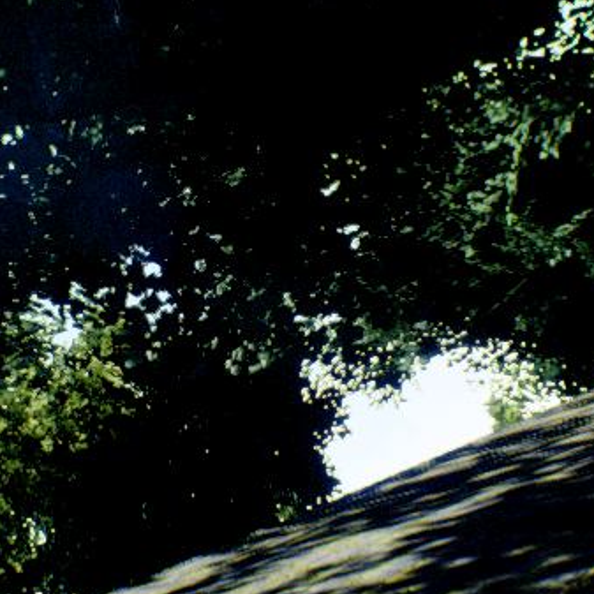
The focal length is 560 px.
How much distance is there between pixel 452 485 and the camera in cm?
779

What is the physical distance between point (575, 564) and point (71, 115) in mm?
8271

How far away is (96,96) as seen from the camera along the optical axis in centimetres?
884

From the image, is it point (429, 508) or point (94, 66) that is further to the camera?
point (94, 66)

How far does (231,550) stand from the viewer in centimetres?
792

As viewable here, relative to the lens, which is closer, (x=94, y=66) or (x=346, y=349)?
(x=94, y=66)

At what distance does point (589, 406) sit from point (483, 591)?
9.09 m

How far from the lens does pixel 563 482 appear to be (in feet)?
20.0

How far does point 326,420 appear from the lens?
125 ft

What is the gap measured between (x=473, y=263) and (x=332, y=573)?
1043 inches

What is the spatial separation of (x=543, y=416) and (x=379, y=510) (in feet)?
20.4

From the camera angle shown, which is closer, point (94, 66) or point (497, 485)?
point (497, 485)

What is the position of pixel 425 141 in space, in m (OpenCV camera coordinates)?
(3.12, -4.01, 14.96)

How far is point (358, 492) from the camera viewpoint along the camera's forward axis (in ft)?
32.2

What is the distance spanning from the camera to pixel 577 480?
6004 millimetres

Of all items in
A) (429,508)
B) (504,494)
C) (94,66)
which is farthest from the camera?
(94,66)

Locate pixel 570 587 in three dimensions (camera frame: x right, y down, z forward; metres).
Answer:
(1.42, 1.55, 3.47)

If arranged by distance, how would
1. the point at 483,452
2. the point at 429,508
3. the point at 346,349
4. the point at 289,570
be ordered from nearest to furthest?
the point at 289,570 → the point at 429,508 → the point at 483,452 → the point at 346,349

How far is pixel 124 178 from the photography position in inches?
389

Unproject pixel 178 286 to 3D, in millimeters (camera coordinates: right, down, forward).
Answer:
(-1374, -134, 6276)

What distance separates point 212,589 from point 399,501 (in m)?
2.87

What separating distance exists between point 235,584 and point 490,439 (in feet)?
22.6

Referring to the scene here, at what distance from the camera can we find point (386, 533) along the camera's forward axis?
6.15 meters
